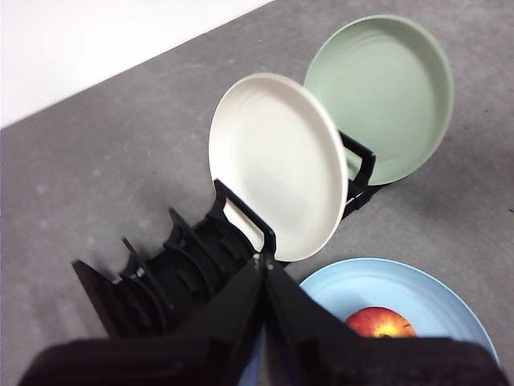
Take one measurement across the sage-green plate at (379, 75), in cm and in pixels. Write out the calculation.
Actual span ≈ 19.2 cm
Opposite edges: (345, 25), (431, 154)
Span in pixels = √((431 − 345)² + (154 − 25)²) = 155 px
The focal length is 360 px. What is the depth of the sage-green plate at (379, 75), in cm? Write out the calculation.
Depth = focal length × actual span / span in pixels = 360 × 19.2 / 155 = 44.6 cm
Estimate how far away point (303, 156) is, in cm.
38.1
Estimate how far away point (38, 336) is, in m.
0.401
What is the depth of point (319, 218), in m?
0.368
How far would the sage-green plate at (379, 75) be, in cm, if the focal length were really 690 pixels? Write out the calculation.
Depth = focal length × actual span / span in pixels = 690 × 19.2 / 155 = 85.5 cm
